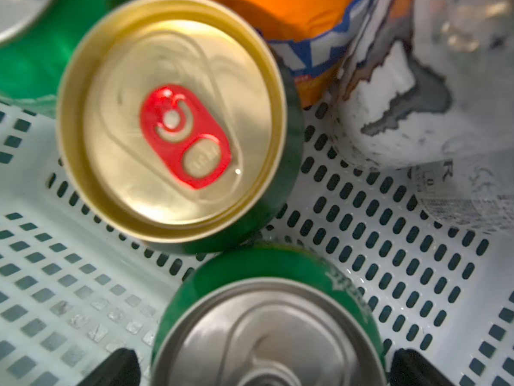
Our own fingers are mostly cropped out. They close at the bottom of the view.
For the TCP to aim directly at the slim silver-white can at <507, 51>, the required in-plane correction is 0.041 m right and 0.087 m up.
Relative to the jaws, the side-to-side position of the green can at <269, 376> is 0.002 m right.
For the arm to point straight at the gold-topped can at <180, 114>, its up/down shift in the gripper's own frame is 0.075 m up.
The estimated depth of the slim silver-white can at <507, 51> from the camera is 0.048 m.
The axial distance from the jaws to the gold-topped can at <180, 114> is 0.007 m.
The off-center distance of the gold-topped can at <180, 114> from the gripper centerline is 0.019 m left.
